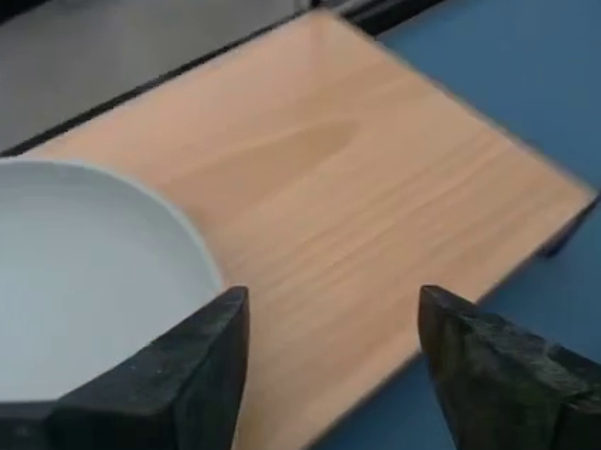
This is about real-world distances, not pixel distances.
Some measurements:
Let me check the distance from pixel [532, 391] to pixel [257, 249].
138 millimeters

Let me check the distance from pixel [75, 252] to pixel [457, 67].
273 millimeters

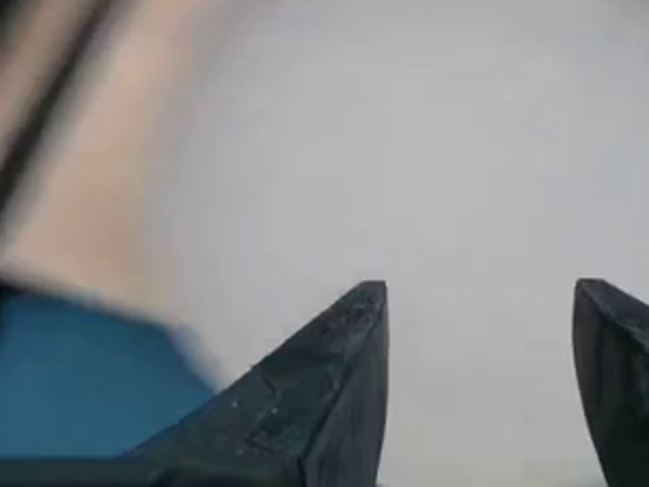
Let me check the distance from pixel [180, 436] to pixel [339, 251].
158 millimeters

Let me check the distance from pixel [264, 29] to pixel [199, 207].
66 millimeters

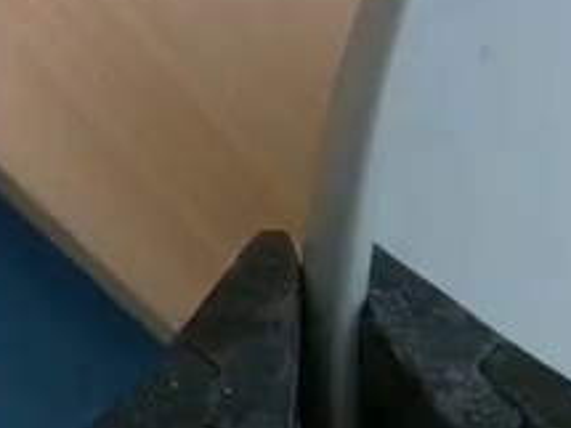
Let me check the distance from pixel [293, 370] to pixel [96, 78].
78 millimeters

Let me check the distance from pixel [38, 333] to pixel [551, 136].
106 millimeters

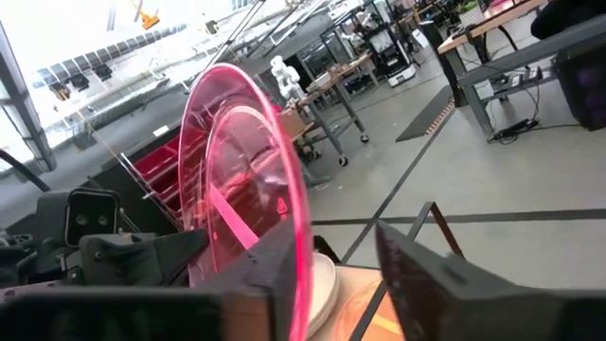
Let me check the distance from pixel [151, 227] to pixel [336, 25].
4134 millimeters

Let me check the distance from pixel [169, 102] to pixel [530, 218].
4507 millimeters

